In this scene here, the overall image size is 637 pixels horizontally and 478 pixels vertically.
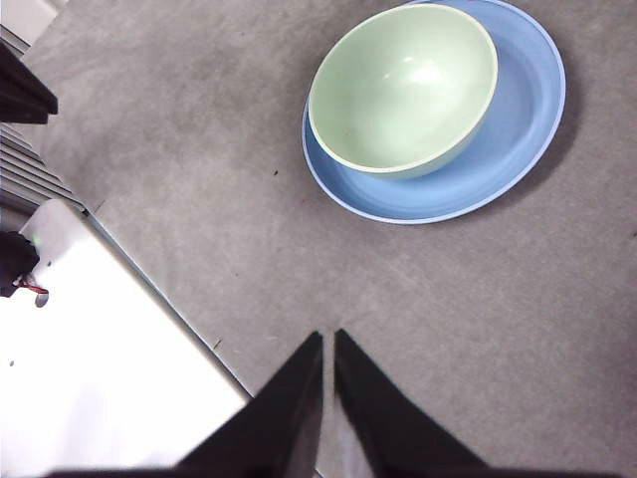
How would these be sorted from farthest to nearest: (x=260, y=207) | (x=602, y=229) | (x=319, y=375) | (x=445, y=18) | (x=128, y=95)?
(x=128, y=95) → (x=260, y=207) → (x=445, y=18) → (x=602, y=229) → (x=319, y=375)

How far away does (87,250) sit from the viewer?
0.47 m

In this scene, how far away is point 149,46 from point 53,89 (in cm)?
15.8

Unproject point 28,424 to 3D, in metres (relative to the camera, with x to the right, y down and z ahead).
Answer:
(-0.282, 0.177, 0.423)

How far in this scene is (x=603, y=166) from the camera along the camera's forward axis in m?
0.31

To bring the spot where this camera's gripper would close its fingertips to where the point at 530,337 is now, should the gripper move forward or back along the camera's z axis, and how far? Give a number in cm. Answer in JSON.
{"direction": "forward", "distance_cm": 16.7}

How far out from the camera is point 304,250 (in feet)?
1.23

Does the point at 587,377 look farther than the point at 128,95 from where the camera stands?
No

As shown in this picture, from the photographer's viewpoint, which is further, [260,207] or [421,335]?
[260,207]

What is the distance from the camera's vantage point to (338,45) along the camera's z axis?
35.9cm

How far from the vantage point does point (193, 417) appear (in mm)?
361

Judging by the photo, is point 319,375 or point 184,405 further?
point 184,405

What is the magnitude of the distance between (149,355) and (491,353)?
28.4 centimetres

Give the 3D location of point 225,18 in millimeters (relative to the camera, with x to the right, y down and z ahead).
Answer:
(-113, -246, 507)

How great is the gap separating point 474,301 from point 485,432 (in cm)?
8.3

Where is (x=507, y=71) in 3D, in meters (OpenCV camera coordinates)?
(0.143, -0.132, 0.357)

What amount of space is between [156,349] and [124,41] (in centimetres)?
39.6

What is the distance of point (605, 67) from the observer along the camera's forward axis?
0.33m

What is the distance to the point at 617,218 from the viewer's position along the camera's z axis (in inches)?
11.55

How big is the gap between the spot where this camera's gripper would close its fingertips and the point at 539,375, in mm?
214

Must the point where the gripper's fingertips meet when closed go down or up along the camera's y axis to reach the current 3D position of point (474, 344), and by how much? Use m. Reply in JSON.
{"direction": "down", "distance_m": 0.042}

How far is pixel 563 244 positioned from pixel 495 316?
6.6 centimetres

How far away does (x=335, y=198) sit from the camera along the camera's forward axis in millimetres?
351

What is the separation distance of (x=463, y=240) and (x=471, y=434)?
0.13 m

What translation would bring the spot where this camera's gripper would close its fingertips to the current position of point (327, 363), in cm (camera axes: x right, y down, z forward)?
(0.0, 6.5, 21.1)

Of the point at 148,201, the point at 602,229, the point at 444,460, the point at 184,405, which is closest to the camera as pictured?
the point at 444,460

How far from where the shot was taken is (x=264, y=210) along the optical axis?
0.40m
